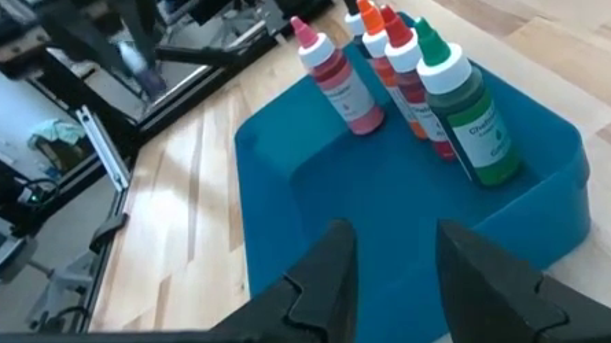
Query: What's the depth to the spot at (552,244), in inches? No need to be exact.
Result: roughly 8 in
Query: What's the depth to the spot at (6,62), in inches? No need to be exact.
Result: roughly 15 in
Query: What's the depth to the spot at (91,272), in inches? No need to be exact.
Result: roughly 23 in
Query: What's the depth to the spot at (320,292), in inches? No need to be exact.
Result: roughly 3 in
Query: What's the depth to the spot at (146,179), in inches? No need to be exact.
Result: roughly 27 in
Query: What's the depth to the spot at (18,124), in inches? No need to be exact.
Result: roughly 148 in
